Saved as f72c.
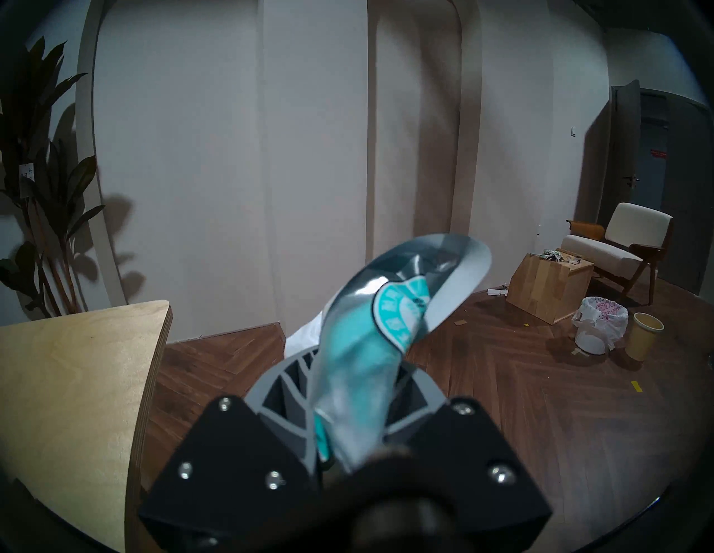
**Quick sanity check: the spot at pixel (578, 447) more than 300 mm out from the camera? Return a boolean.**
True

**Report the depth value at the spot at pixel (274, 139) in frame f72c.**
1159 mm.

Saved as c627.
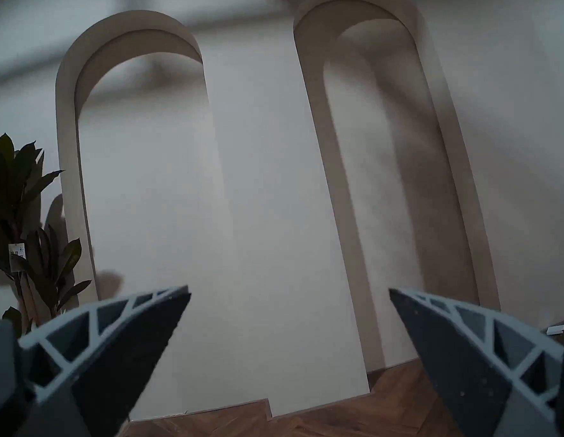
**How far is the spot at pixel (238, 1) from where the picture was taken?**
1553 mm.

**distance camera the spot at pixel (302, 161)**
1518 mm.

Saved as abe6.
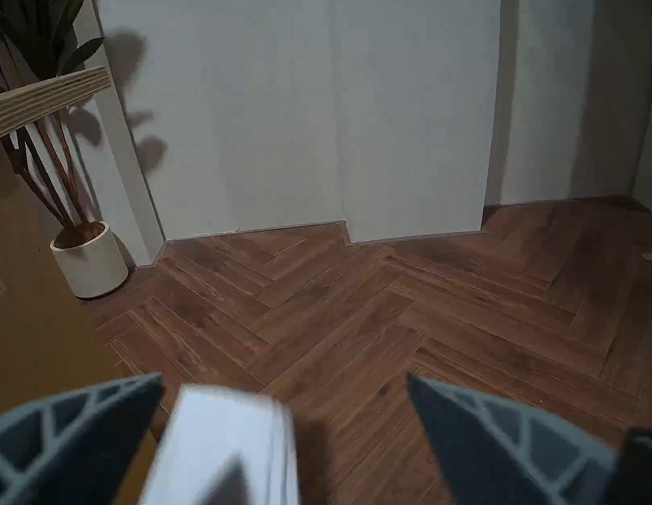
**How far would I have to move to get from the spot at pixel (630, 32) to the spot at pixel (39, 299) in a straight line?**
1949 mm.

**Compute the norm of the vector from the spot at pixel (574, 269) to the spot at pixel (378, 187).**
690 mm.

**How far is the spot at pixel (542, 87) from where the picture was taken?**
1428 mm.

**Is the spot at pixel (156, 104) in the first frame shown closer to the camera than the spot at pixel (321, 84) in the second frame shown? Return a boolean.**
True

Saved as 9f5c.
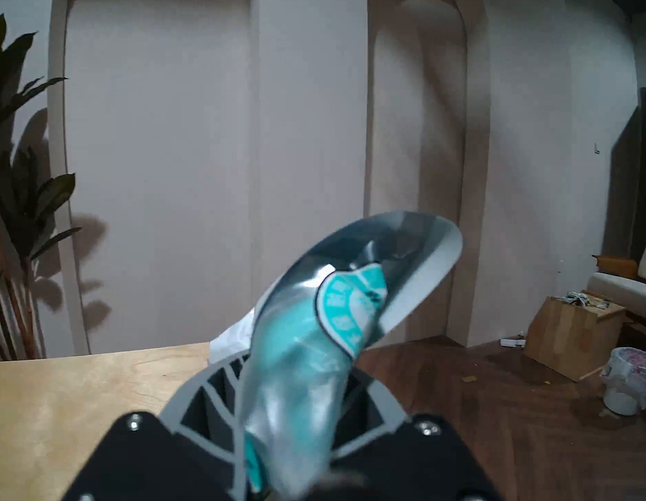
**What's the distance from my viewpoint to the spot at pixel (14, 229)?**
931 mm.

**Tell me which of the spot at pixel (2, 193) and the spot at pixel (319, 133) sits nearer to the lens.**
The spot at pixel (2, 193).

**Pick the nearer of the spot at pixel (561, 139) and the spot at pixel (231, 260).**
The spot at pixel (231, 260).

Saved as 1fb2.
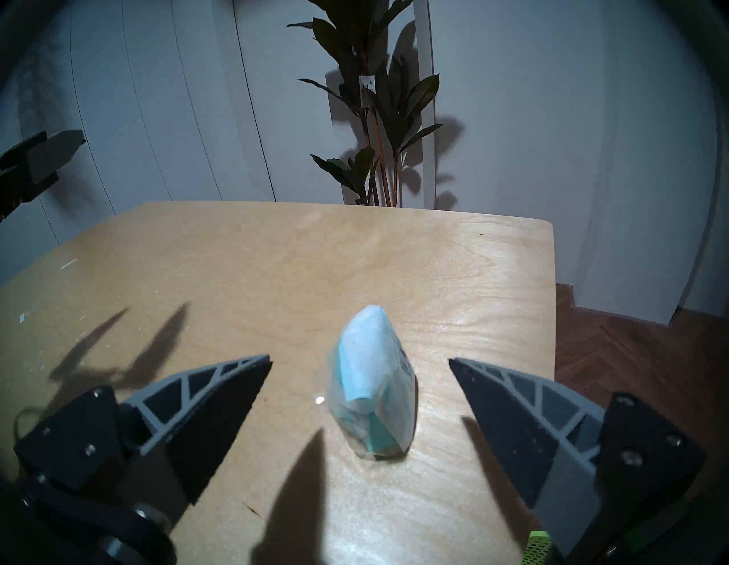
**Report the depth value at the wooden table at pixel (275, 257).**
348 mm.

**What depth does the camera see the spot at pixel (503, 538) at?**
92 mm.

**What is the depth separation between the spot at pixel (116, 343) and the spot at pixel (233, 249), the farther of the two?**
148 mm.

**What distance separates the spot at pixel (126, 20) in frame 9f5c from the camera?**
1205 mm.

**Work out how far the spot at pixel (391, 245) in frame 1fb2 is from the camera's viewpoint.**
331 mm.

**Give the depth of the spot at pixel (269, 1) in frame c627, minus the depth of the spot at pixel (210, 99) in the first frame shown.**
425 mm.

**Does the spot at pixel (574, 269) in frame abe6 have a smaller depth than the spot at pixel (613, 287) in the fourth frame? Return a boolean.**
True

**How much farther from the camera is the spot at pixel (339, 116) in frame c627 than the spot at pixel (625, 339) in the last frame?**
734 mm.

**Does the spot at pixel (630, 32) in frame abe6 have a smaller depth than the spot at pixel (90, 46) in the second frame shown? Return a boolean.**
True

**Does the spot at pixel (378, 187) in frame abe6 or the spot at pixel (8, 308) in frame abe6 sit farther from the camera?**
The spot at pixel (378, 187) in frame abe6.

